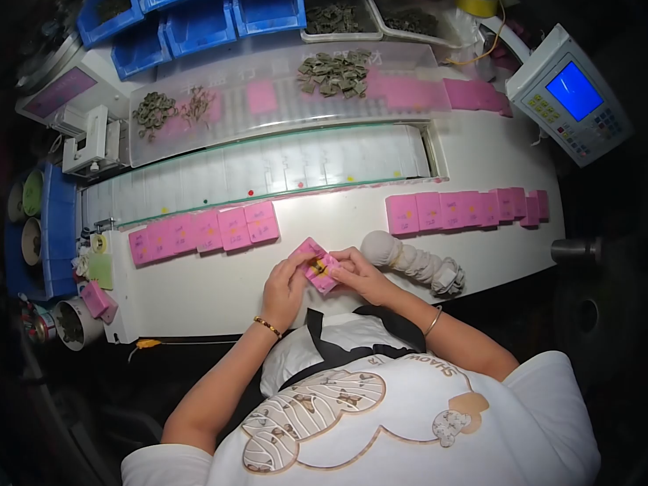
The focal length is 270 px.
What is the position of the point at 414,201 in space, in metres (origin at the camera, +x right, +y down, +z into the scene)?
(0.175, -0.078, 0.495)

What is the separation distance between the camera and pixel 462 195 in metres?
0.503

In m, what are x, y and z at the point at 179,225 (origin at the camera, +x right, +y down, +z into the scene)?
(-0.277, -0.035, 0.465)

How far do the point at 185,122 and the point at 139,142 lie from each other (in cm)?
10.1

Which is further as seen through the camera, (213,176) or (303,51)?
(213,176)

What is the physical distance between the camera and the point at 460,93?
517 millimetres

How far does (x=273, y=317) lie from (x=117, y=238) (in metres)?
0.411

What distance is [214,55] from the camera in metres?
0.495

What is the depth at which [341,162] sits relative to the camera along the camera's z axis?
0.510m

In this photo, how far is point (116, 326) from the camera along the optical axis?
0.451 m

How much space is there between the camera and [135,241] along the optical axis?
1.506 feet

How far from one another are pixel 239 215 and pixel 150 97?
0.296 metres

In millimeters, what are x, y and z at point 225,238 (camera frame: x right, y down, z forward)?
(-181, -9, 472)

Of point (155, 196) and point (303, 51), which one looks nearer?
point (303, 51)

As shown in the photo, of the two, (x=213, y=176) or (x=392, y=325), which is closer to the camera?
(x=392, y=325)

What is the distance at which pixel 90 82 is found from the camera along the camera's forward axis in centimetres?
30.1

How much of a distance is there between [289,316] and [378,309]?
5.83 inches

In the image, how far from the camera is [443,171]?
556mm

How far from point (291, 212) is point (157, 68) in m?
0.522

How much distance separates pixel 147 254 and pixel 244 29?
0.477 m

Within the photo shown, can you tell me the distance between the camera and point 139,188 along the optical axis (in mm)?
482
